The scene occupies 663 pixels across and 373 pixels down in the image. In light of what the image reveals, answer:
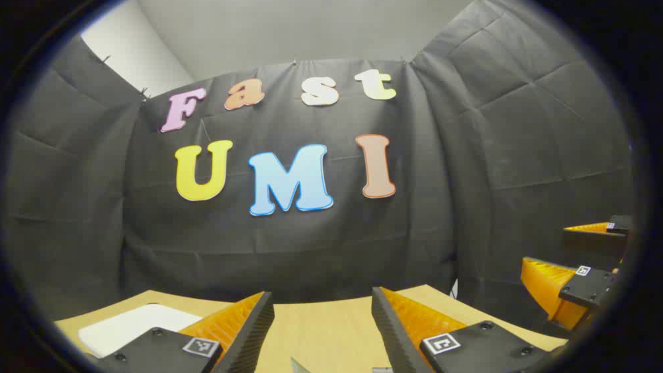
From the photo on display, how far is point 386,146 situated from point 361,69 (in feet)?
1.894

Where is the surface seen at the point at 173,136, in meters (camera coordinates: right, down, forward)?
(-0.952, -0.367, 0.989)

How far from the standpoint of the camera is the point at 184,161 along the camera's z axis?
97.7 cm

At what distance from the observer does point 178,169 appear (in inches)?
38.06

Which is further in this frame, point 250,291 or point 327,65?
point 327,65

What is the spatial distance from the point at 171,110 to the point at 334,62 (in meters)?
1.129

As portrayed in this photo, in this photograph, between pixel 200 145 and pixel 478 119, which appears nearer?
pixel 478 119

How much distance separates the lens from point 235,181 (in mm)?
989

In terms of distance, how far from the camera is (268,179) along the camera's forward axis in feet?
3.289

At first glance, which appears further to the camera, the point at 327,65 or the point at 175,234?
the point at 327,65

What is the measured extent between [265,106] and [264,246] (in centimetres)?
83.8

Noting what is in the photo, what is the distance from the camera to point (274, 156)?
40.10 inches

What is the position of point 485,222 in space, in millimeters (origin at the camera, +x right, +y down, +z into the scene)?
(677, 166, 736)

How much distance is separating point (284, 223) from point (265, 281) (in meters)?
0.352

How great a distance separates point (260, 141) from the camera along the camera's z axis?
1.025 m

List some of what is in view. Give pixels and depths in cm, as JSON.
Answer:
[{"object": "wooden table", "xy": [327, 337], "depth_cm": 46.1}]

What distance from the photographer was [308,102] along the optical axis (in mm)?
1085

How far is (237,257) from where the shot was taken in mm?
917
